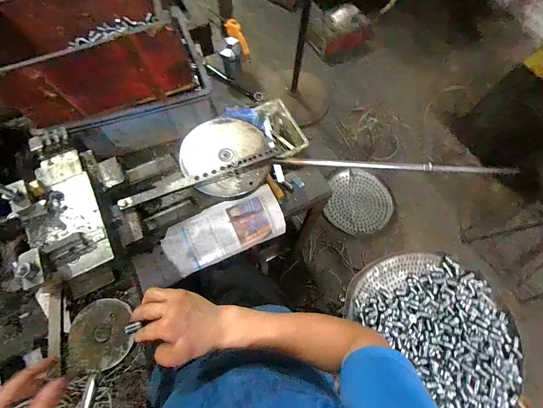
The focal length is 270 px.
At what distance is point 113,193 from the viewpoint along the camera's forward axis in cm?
56.2

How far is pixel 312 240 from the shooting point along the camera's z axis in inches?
55.36

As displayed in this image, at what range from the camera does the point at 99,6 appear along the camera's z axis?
654mm

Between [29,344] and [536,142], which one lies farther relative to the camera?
[536,142]

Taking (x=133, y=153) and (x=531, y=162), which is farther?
(x=531, y=162)

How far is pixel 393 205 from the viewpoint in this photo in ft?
4.901

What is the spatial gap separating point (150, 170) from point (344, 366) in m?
0.529

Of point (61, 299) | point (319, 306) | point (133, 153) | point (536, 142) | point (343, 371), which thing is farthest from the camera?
point (536, 142)

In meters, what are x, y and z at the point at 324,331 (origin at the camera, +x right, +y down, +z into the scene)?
(0.074, 0.175, 0.376)

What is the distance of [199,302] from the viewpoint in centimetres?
36.6

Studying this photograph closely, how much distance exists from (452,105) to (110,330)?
2.194 meters

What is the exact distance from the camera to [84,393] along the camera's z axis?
400 millimetres

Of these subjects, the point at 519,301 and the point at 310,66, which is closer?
the point at 519,301

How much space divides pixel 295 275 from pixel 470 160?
1241 millimetres

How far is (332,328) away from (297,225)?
77.6cm

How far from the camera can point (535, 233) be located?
4.817 ft

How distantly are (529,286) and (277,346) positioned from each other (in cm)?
160.2

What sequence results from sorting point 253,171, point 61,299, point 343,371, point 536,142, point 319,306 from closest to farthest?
point 343,371, point 61,299, point 253,171, point 319,306, point 536,142

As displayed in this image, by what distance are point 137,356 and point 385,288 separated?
1.845 feet

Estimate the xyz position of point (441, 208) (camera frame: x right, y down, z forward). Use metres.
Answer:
(0.963, 0.024, 1.546)

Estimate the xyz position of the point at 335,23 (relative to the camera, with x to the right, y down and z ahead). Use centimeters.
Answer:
(43.4, -121.5, 184.4)

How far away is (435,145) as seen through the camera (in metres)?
1.683

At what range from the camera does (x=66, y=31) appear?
0.670m
